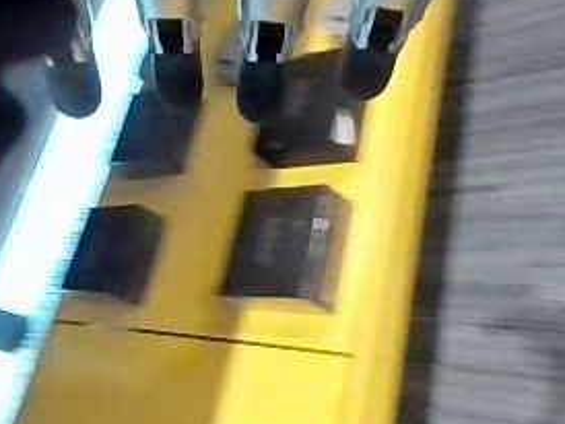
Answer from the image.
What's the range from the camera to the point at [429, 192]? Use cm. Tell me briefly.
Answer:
Along the camera's viewing axis, the point at [429, 192] is 71.0 cm out.
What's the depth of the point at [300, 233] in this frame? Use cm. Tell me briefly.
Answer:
Looking through the camera, the point at [300, 233] is about 51.4 cm away.
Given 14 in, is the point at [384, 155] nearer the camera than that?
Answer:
Nope
